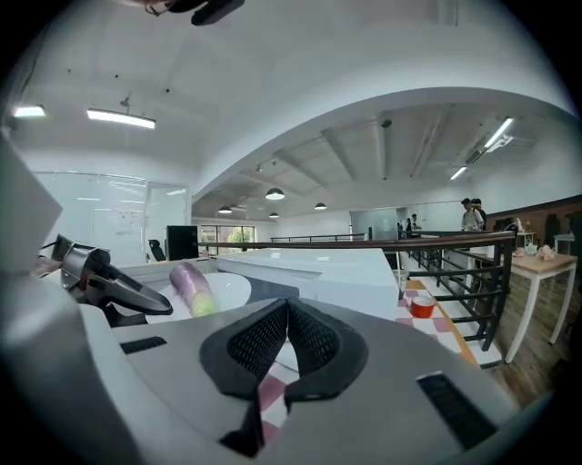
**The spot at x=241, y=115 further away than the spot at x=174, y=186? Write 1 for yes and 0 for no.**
0

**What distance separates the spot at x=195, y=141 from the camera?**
8.7 feet

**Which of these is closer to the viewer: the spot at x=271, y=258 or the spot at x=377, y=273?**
the spot at x=377, y=273

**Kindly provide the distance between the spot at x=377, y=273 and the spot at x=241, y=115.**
9.0 feet

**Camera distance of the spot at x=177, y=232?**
4.9 feet

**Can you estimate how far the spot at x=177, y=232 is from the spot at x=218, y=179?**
4.2 feet

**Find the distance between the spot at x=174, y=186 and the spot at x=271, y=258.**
12.3 feet

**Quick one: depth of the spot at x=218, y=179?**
7.6 feet

